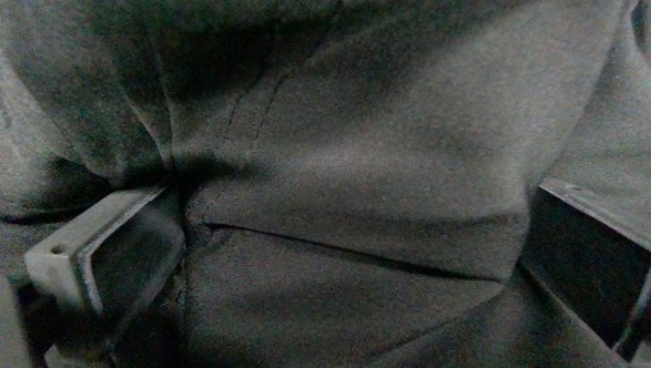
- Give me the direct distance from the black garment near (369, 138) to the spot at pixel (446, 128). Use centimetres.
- ~1.8 cm.
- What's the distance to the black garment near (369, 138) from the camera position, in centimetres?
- ~7.6 cm.
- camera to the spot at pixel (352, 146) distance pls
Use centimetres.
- ~7.7 cm.
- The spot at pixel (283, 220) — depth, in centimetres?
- ~8.3 cm.
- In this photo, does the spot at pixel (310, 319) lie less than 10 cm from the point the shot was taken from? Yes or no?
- Yes.
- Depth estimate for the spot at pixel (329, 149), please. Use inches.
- ~3.0 in.
